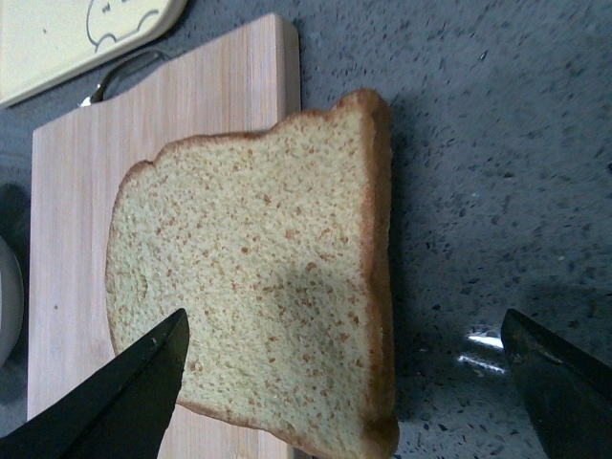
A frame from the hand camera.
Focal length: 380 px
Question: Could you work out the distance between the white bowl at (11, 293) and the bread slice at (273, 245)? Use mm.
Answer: 287

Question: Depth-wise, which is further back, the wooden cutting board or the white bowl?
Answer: white bowl

